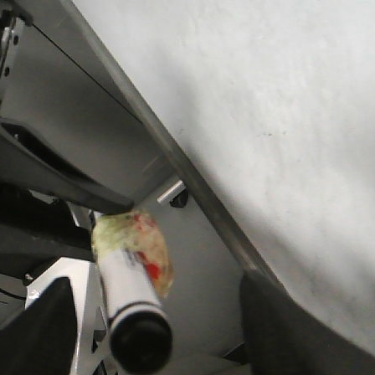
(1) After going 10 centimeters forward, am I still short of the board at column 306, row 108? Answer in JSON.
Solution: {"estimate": false}
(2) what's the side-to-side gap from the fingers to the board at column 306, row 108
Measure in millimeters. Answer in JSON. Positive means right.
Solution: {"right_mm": 66}
